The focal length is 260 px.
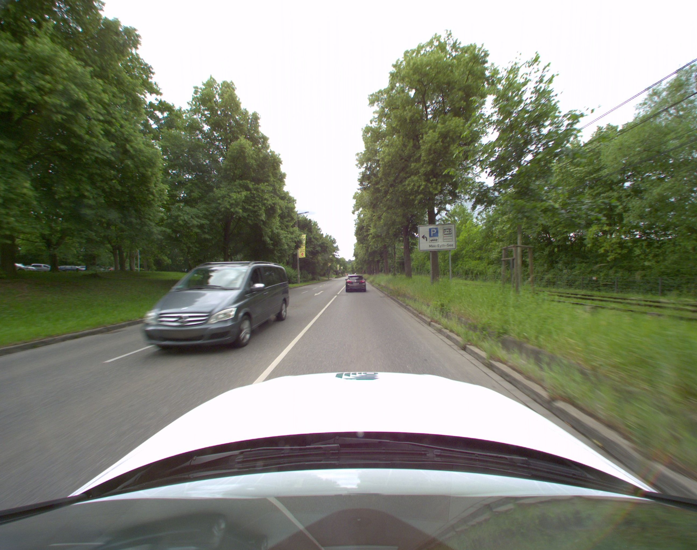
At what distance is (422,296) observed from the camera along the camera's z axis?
10.5 metres

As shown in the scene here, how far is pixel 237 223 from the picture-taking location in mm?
24592

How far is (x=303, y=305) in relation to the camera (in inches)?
509

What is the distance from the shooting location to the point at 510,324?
185 inches

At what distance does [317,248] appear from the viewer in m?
46.2

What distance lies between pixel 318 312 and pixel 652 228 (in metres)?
24.5

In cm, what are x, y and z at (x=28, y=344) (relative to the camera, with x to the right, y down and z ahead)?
(-788, 171, 632)

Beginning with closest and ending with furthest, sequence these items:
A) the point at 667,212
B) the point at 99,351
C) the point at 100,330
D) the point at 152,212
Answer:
the point at 99,351 → the point at 100,330 → the point at 152,212 → the point at 667,212

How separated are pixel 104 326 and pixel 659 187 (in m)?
25.8

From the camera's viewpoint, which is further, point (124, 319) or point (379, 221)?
point (379, 221)

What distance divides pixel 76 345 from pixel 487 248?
140 ft

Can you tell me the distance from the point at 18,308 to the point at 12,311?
0.43 meters

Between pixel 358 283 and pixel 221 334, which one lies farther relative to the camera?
pixel 358 283

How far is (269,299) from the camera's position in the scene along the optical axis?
724cm

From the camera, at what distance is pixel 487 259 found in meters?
39.4

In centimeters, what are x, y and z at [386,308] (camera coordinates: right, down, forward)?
(143, 150, 1123)

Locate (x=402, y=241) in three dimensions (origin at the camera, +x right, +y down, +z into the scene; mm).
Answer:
(4716, -3043, 24999)

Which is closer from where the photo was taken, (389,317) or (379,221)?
(389,317)

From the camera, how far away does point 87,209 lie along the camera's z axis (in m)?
11.0

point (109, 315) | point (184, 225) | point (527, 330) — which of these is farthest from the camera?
point (184, 225)

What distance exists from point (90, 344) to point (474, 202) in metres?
11.1

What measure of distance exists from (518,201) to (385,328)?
4.81 m

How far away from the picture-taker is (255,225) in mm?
22070
